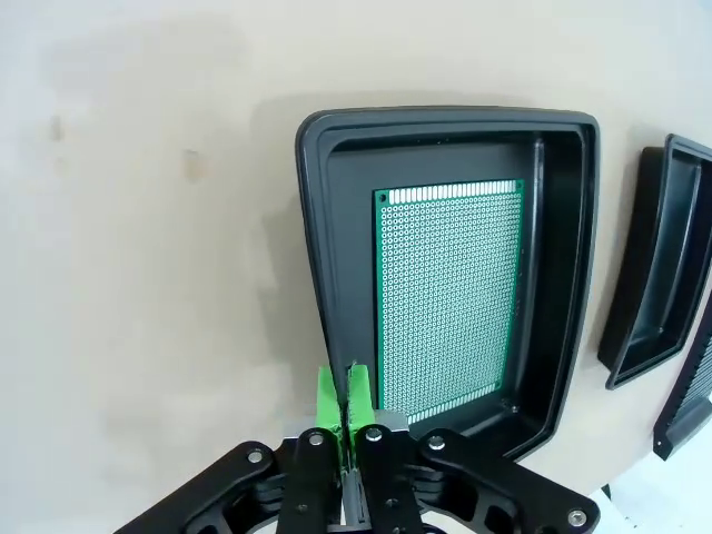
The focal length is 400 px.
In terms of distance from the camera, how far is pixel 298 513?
76 millimetres

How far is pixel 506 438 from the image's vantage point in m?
0.201

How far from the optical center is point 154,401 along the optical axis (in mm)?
164

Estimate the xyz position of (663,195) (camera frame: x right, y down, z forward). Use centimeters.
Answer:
(19.2, -4.8, 19.5)

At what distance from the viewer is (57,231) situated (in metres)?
0.125

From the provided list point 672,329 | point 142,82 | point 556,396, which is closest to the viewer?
point 142,82

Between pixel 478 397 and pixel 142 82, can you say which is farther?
pixel 478 397

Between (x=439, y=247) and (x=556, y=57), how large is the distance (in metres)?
0.125

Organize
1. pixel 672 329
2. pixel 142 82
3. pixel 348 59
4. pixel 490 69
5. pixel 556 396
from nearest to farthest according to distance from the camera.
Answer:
pixel 142 82 → pixel 348 59 → pixel 490 69 → pixel 556 396 → pixel 672 329

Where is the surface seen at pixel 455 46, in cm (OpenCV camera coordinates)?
(4.4, -9.8, 15.2)

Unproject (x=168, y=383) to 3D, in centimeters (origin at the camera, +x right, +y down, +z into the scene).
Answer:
(-8.4, 5.0, 16.3)

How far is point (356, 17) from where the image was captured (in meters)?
0.136

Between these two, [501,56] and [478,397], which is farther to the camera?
[478,397]

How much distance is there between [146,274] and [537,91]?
0.199m

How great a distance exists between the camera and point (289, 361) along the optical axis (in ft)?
0.593

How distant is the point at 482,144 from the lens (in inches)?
6.03

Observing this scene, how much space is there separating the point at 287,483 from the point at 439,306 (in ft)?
0.343

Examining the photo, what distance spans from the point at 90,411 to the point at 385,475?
0.491ft

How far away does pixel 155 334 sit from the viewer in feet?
0.505

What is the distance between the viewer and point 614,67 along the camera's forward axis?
7.31 inches

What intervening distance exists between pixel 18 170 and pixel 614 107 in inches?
12.01

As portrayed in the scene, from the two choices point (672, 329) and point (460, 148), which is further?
point (672, 329)
